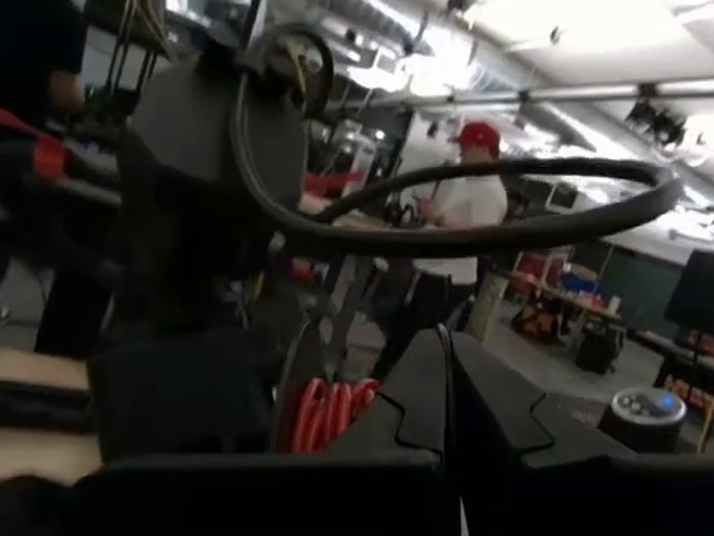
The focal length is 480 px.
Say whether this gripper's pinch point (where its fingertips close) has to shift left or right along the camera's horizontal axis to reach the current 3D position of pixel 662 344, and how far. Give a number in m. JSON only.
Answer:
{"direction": "right", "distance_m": 1.550}

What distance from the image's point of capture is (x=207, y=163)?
0.173 m

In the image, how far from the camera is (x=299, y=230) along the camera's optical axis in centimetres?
14.3

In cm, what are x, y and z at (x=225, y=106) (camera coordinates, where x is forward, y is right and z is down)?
(18.8, -4.9, -6.1)

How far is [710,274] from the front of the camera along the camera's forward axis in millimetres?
2220

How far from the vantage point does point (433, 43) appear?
456.1 cm

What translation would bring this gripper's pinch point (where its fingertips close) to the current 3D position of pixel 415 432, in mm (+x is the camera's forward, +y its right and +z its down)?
(-46, -12, 2)

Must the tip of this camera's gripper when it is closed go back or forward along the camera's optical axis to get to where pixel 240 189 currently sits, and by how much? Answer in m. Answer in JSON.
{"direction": "forward", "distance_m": 0.066}

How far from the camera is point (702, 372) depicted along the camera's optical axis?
2086 millimetres

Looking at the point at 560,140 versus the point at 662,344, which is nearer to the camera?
the point at 662,344

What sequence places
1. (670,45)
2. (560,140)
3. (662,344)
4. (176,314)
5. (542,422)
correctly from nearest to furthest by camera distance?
(542,422) < (176,314) < (662,344) < (670,45) < (560,140)

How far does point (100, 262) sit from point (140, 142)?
2.845ft

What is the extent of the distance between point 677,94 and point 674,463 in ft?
10.787

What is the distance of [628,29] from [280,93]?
4.245 metres

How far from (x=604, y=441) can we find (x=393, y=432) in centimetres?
2.6

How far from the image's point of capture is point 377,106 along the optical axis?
17.608 ft

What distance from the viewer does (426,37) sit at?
4520mm

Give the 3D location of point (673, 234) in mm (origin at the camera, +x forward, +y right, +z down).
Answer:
(4730, 3286, -348)

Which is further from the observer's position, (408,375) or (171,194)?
(171,194)

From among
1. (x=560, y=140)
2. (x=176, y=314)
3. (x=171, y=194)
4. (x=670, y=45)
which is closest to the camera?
(x=171, y=194)

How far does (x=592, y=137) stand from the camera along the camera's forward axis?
4841 millimetres

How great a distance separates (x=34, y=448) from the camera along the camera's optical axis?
56.1 cm

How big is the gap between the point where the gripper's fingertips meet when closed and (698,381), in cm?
262.3

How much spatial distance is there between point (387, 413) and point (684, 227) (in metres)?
5.707

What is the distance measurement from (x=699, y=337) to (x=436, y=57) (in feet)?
11.695

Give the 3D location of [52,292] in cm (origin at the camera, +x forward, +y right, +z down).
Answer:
(94.5, -56.4, 4.6)
